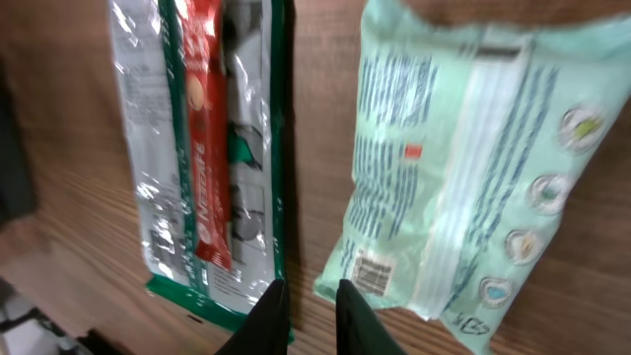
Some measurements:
Operator: If the camera turned toward the pale green pouch and badly overshot, from which edge of the view would the pale green pouch leave, right or left?
Robot: left
Operator: If the picture were mirrored top-to-bottom, would the pale green pouch then sit nearer the bottom edge than the red packet at <200, 14>?
Robot: no
Operator: For someone facing the camera, would it be right to tell them the red packet at <200, 14> is on their right compared to the pale green pouch?
Robot: yes
Operator: If the red packet at <200, 14> were nudged toward the picture's centre line, which way would it travel, right or left?
Robot: right
Operator: In a top-to-bottom list of what's in the photo, would the red packet at <200, 14> be placed after the pale green pouch?
Robot: no
Operator: If the pale green pouch gets picked up only if it is not closer to the camera than the red packet at <200, 14>, does the pale green pouch get picked up?
Robot: no
